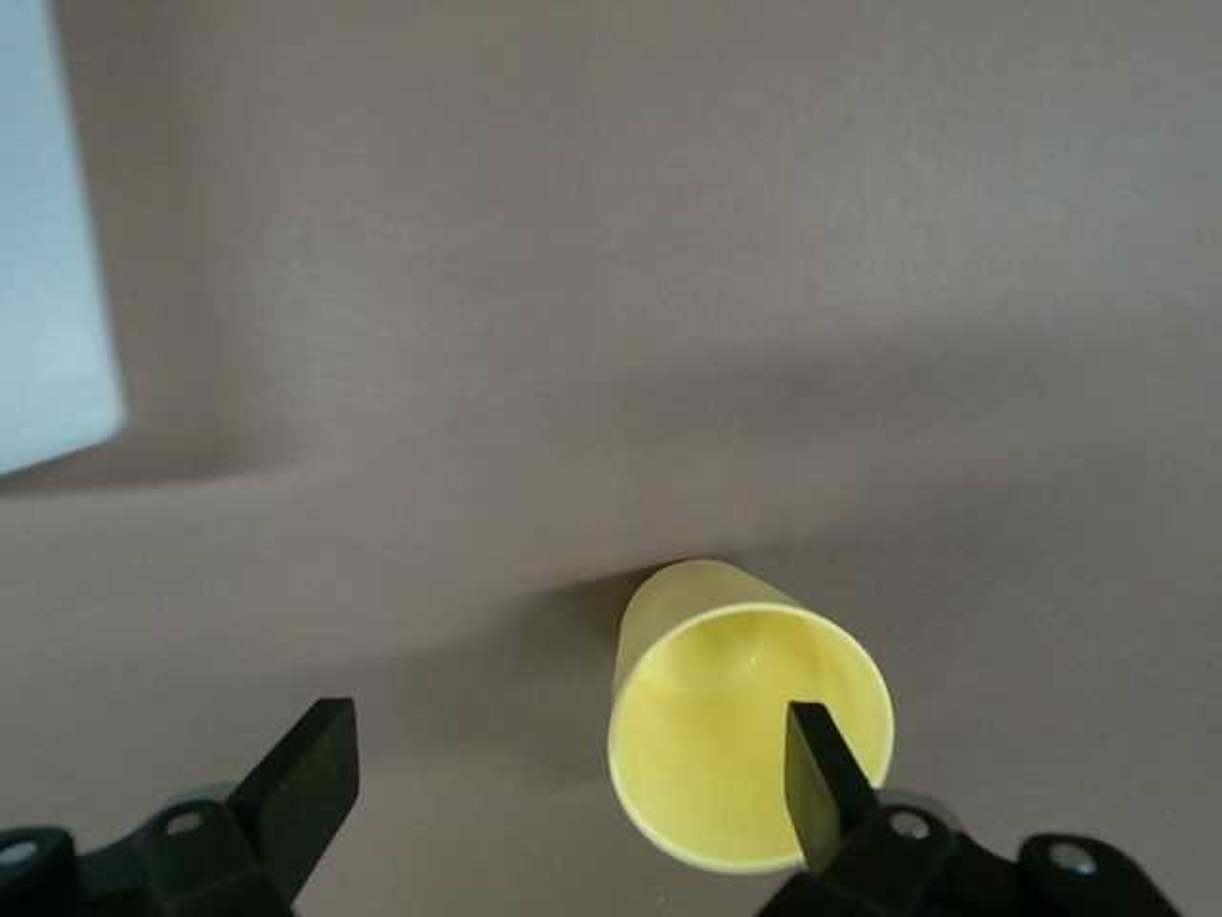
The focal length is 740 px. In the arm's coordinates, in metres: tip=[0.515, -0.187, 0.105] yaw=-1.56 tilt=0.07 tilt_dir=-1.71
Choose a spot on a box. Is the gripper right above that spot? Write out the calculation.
Box: at (46, 232)
Going straight down, the gripper lands at: (569, 608)
Offset right in the image ≈ -0.168 m
Offset up in the image ≈ 0.134 m
Image right, in the arm's axes = (cos(yaw), sin(yaw)) = (cos(-1.56), sin(-1.56)) = (0.011, -1.000)
Image up, in the arm's axes = (-sin(yaw), cos(yaw)) = (1.000, 0.011)
Move = offset right × image right + offset up × image up = -0.168 × (0.011, -1.000) + 0.134 × (1.000, 0.011) = (0.132, 0.169) m
Target = tip + move = (0.515, -0.187) + (0.132, 0.169) = (0.647, -0.018) m
Distance to move = √(0.132² + 0.169²) = 0.214 m
Lined up (within 0.02 m)? 0.214 ≥ 0.02, so no
